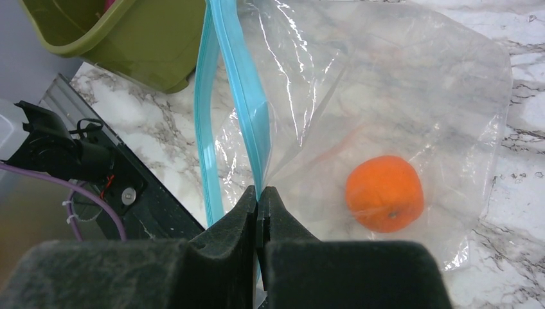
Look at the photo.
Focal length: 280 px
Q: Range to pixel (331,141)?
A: 34.2 cm
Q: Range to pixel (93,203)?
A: 47.6 cm
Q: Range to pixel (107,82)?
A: 53.8 cm
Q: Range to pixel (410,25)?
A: 33.7 cm
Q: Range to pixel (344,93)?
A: 35.0 cm
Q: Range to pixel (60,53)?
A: 30.9 cm
